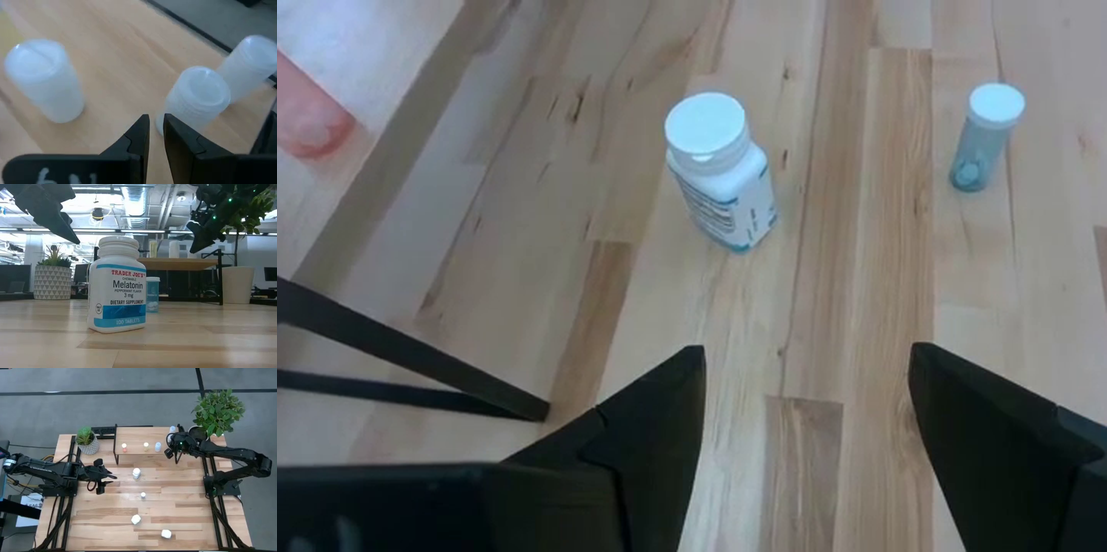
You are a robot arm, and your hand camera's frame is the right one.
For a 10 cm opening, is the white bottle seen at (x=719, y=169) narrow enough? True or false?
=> true
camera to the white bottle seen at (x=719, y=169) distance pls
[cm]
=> 23.7
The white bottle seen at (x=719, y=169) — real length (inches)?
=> 3.5
